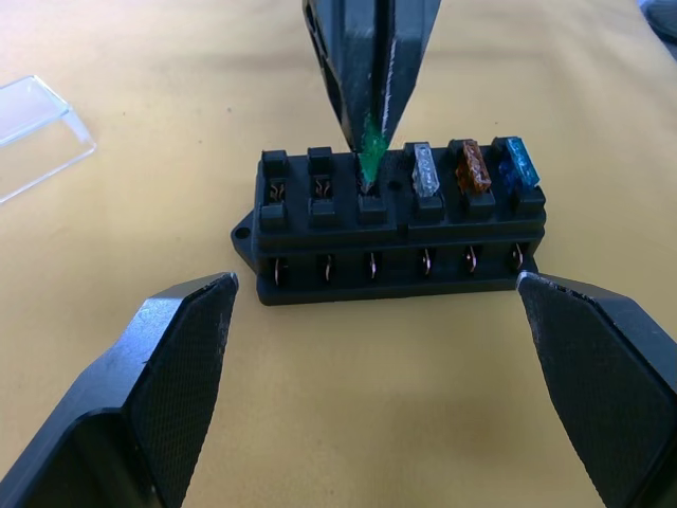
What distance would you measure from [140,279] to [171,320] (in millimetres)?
92

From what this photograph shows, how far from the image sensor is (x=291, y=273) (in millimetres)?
141

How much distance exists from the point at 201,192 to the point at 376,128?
0.320 ft

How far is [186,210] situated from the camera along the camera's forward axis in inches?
6.69

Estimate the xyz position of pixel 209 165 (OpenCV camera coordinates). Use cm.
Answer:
(-5.6, -3.9, 18.4)

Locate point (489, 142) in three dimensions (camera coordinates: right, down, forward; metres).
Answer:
(0.070, -0.051, 0.189)

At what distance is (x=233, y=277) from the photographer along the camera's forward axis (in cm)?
10.7

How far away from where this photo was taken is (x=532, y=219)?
131mm

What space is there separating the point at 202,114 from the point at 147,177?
0.148ft

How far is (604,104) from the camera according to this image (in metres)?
0.205

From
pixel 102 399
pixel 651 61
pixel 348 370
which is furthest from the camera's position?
pixel 651 61

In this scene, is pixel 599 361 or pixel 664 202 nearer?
pixel 599 361

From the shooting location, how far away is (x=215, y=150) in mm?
189

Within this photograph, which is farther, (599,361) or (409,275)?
(409,275)

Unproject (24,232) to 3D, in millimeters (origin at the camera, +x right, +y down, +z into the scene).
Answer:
(-125, -9, 165)

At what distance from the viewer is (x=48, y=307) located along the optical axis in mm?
145

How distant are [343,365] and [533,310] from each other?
6.2 centimetres

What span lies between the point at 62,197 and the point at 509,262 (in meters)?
0.180

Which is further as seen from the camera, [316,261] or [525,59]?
[525,59]

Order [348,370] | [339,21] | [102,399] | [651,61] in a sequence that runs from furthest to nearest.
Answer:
[651,61] > [348,370] > [339,21] > [102,399]

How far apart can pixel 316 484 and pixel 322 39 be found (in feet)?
0.376

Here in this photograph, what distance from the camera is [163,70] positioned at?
0.225m

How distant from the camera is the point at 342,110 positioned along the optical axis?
108mm
